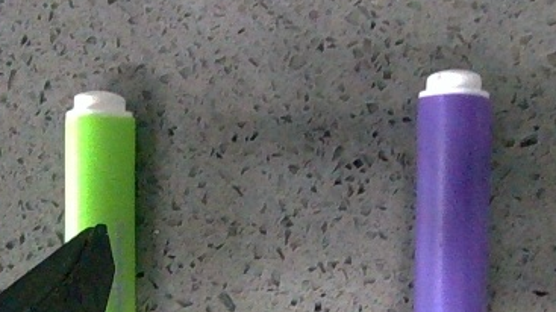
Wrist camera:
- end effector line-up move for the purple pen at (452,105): right: 24 mm, up: 10 mm
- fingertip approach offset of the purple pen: 33 mm
